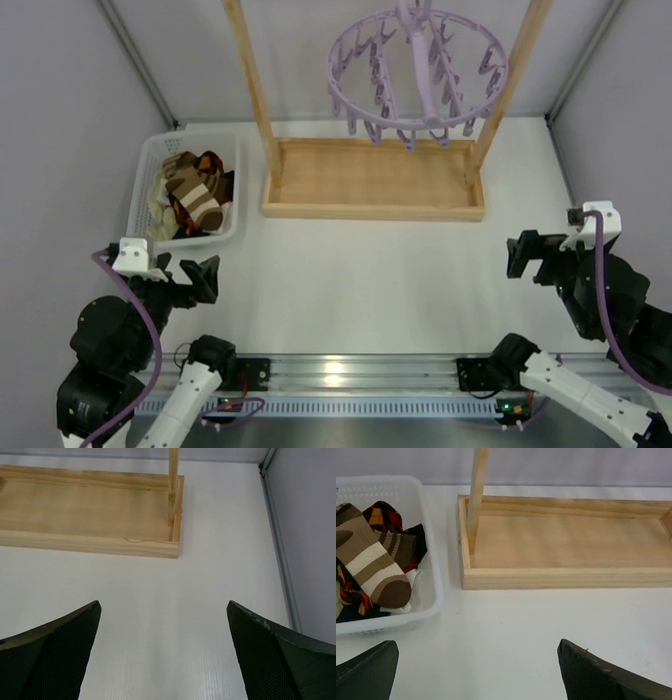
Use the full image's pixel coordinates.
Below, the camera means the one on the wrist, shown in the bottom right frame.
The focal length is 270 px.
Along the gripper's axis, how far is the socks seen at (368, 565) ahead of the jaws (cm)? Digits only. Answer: 28.5
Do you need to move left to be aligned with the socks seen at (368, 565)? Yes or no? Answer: yes
